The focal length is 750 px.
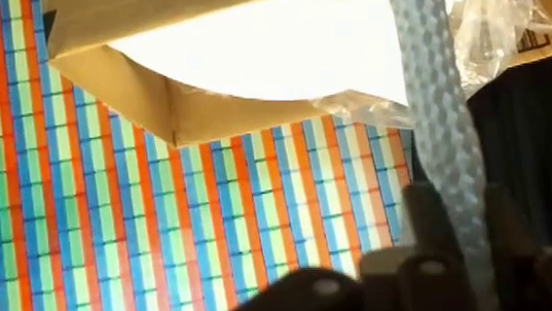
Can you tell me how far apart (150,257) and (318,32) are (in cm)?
43.9

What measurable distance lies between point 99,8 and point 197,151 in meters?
0.473

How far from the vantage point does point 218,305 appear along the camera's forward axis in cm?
94.4

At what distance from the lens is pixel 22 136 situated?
39.25 inches

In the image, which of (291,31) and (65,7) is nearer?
(65,7)

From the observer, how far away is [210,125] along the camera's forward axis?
0.768 m

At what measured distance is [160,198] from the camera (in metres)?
0.974

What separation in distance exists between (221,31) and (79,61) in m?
0.137

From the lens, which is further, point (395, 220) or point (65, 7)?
point (395, 220)

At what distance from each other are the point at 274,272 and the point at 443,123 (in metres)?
0.810

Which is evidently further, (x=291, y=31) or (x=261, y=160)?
(x=261, y=160)

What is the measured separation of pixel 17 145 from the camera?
994 mm

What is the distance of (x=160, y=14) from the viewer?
51.1cm

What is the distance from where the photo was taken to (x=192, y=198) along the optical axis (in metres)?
0.972

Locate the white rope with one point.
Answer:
[420, 31]

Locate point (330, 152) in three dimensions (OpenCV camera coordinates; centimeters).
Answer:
(7.1, -0.3, 97.7)

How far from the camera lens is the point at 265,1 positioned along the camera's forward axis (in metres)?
0.500

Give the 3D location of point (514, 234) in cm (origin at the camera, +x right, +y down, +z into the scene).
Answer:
(4.5, 1.5, 14.1)
